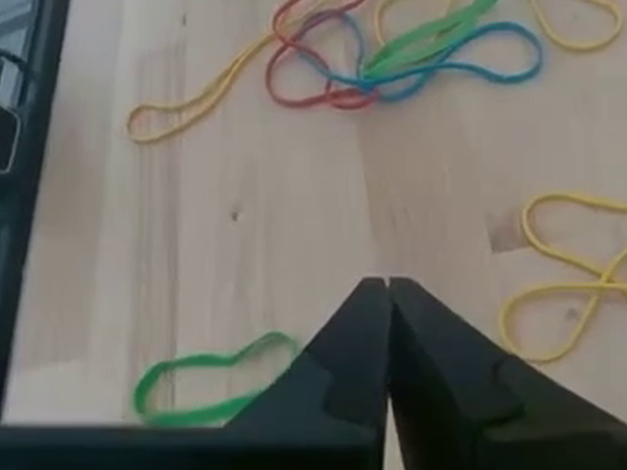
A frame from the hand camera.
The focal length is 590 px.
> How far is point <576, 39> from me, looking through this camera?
Point <576, 39> sits about 25.5cm away.
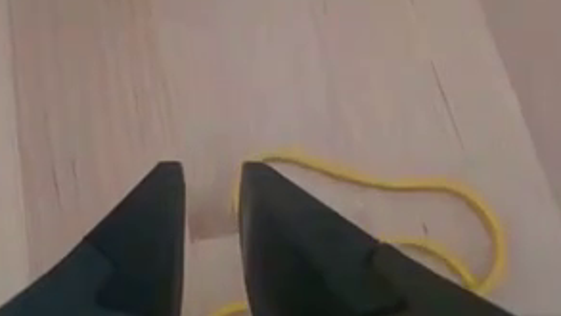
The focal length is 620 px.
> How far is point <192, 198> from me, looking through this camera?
Point <192, 198> sits about 17.3cm away.
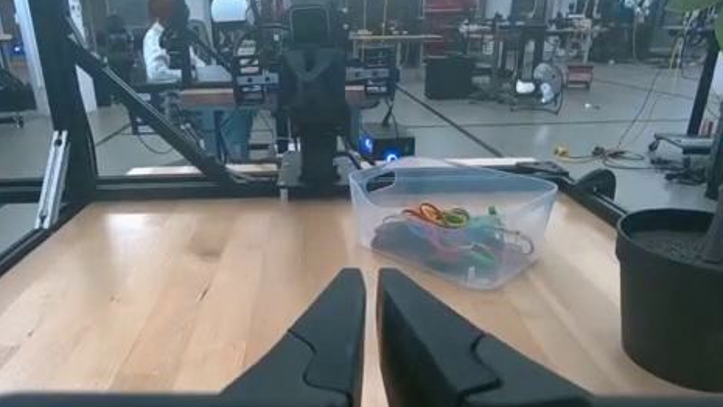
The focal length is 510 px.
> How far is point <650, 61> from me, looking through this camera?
Point <650, 61> sits about 473.1cm away.
